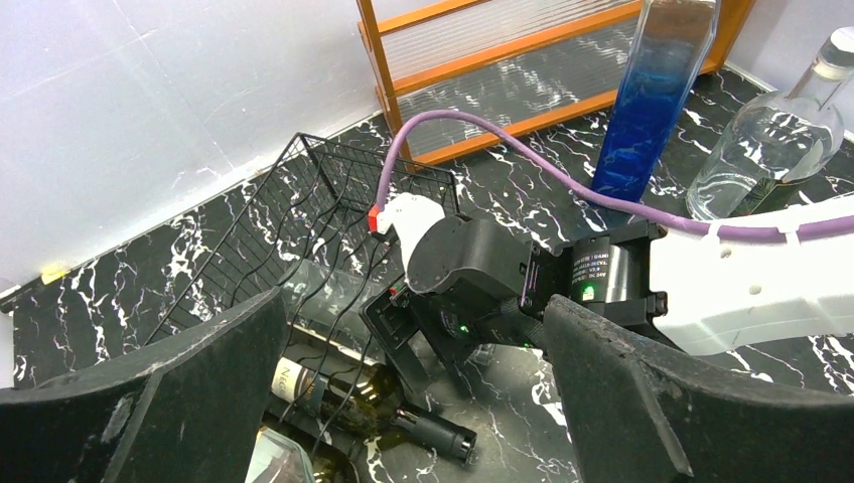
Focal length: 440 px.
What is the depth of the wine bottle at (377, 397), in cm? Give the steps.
True span ≈ 6.5 cm
Opposite edges: (367, 436), (385, 367)
Span in pixels = sqrt((385 - 367)^2 + (436 - 367)^2) = 71 px
Distance = focal length * true span / span in pixels = 440 * 6.5 / 71 = 40.3 cm
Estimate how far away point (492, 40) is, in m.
0.54
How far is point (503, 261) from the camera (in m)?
0.27
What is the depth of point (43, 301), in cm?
62.9
